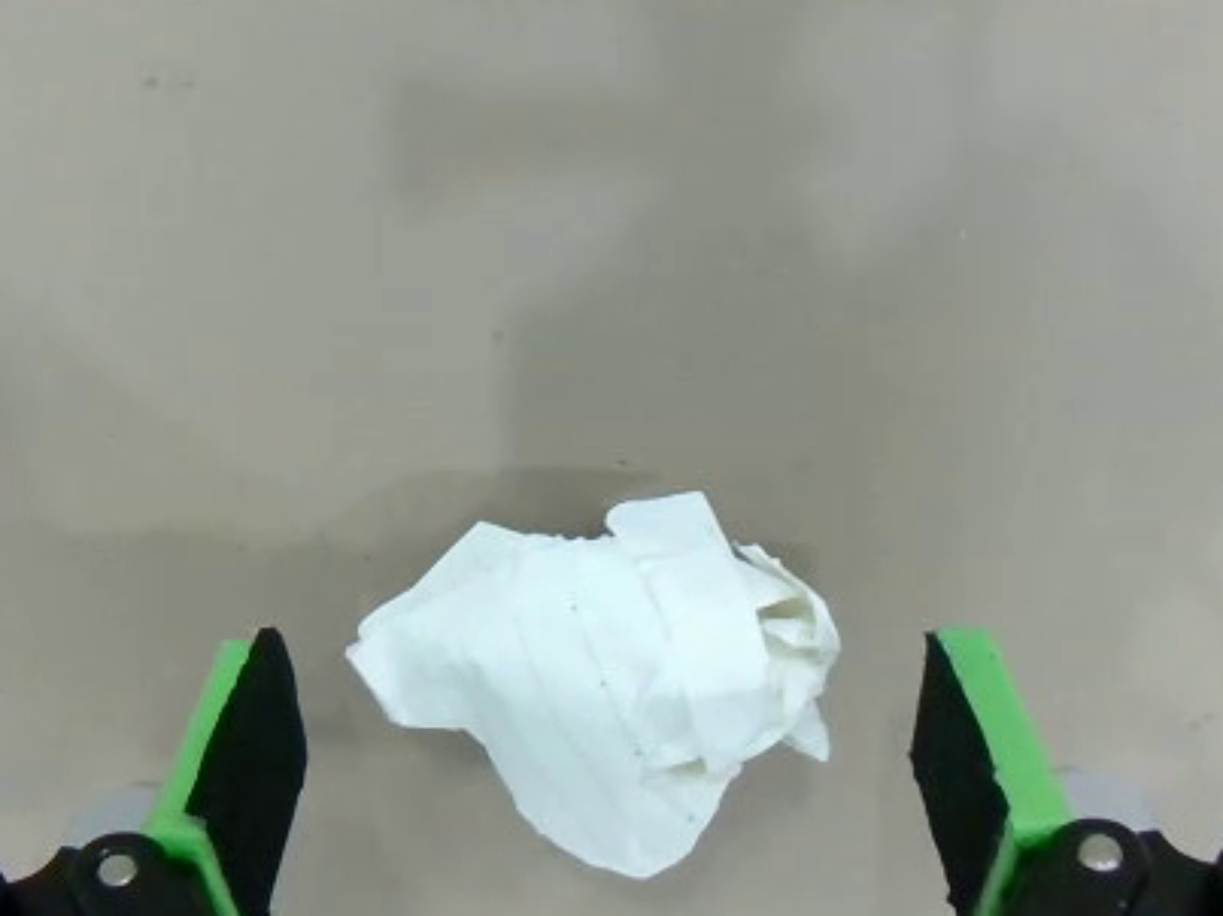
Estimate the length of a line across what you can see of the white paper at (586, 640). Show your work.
Real span ≈ 4.8 cm
Edges: (465, 536), (736, 770)
Span in pixels = √((736 − 465)² + (770 − 536)²) = 358 px
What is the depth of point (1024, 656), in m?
0.163
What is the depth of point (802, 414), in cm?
15.5
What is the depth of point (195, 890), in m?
0.088
